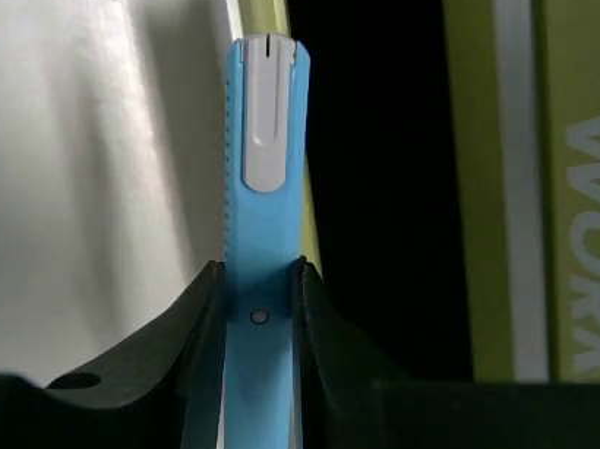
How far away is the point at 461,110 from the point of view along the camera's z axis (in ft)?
0.655

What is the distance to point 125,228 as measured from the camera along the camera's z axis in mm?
253

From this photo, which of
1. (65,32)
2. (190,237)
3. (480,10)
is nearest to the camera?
(480,10)

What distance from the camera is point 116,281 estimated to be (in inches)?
10.11

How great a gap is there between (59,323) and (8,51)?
11.6 cm

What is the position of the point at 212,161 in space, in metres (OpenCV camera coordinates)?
(-0.040, -0.029, 0.264)

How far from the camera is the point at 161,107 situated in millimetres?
248

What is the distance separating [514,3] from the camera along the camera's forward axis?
0.150 metres

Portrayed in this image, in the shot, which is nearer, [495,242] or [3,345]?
[495,242]

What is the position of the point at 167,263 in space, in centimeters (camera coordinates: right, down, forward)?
(-6.2, 1.8, 26.5)

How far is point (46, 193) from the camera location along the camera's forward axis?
235mm

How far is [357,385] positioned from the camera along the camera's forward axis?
0.243 ft

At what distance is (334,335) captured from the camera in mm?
95

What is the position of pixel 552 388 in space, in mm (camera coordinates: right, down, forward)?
(15, 10, 34)

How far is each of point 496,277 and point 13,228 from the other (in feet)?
0.628

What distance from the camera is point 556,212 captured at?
159 millimetres

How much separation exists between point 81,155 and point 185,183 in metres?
0.047

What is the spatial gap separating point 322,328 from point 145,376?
3.3 cm

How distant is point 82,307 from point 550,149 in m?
0.199

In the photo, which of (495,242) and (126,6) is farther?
(126,6)

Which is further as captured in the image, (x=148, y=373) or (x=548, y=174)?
(x=548, y=174)

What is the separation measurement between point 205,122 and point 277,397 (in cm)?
15.0

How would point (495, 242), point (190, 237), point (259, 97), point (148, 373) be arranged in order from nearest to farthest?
point (148, 373) < point (259, 97) < point (495, 242) < point (190, 237)
